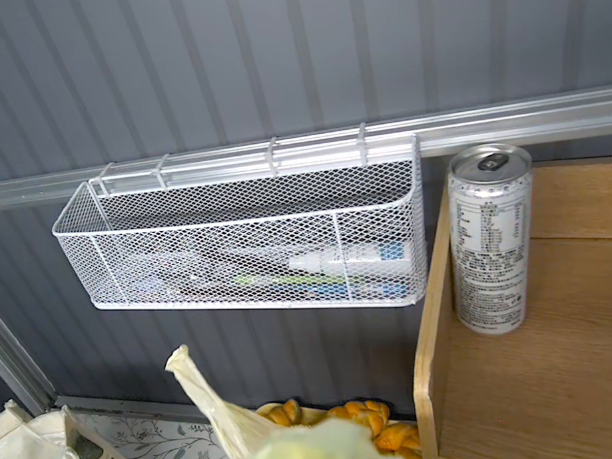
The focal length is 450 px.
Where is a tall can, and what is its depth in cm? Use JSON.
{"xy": [491, 172], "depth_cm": 32.3}
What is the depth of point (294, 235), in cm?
40.8
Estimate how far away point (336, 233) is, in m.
0.39
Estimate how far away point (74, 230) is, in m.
0.54
